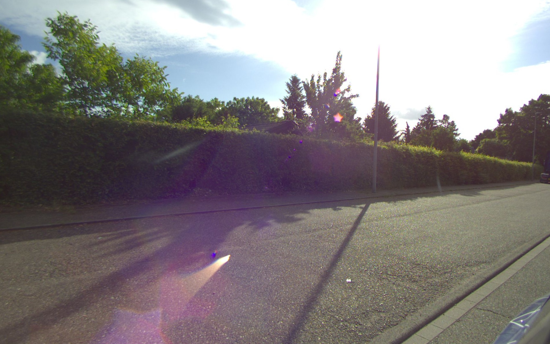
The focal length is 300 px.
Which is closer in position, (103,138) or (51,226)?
(51,226)

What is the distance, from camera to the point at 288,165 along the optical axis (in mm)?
11639

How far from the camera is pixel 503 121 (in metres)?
59.9

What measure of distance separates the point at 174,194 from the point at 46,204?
289 centimetres

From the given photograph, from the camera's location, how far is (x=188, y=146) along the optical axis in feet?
28.7

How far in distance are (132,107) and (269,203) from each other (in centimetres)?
572

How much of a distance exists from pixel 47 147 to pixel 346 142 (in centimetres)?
1050

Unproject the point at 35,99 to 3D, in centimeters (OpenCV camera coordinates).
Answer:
(-648, -190, 822)

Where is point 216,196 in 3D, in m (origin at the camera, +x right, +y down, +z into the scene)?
(-1.80, 0.72, 9.37)

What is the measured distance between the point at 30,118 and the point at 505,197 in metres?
18.4

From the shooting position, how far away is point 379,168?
49.6ft

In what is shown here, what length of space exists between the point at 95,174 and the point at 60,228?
7.19 feet

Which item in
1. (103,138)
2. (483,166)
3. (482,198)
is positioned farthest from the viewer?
(483,166)

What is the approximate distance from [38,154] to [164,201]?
9.77 feet

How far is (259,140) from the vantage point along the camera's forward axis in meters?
10.4

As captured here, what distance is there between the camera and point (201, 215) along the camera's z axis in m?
7.11

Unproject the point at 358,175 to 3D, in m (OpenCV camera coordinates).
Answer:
(3.84, 0.16, 14.07)

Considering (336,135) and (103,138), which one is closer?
(103,138)

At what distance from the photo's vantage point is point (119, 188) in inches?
311

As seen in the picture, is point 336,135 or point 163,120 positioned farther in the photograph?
point 336,135

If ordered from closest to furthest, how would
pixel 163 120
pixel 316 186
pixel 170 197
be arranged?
pixel 170 197 → pixel 163 120 → pixel 316 186

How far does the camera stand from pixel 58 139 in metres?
6.92

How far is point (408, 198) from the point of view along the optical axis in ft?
39.7
